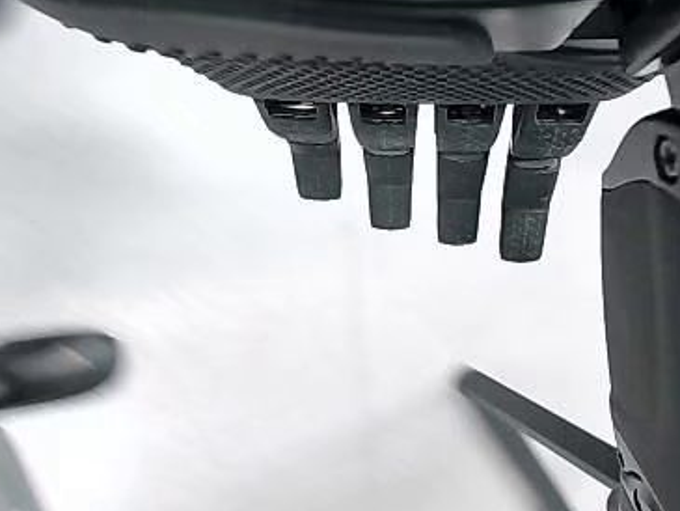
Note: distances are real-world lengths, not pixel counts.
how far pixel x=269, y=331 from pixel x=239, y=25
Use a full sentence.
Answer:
The distance from pixel x=269, y=331 to pixel x=239, y=25 is 0.512 meters.
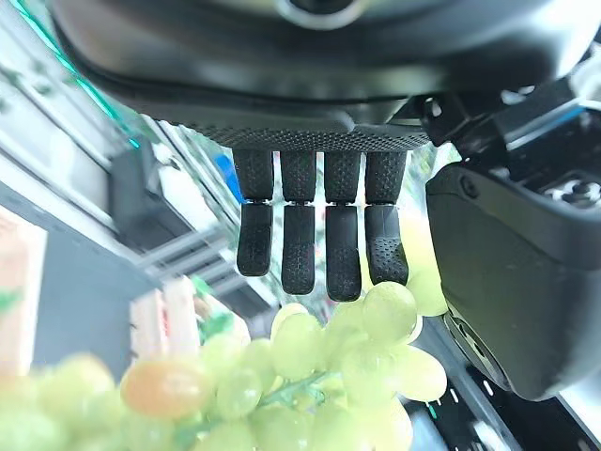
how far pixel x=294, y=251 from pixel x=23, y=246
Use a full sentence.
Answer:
The distance from pixel x=294, y=251 to pixel x=23, y=246 is 0.372 meters.
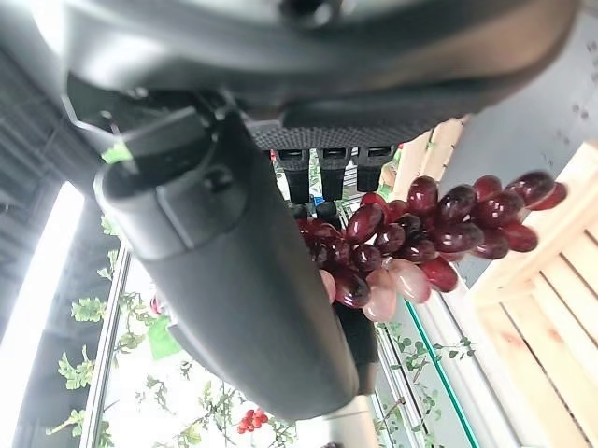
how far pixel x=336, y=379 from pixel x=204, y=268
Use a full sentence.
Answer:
The distance from pixel x=336, y=379 to pixel x=204, y=268 is 0.060 meters.
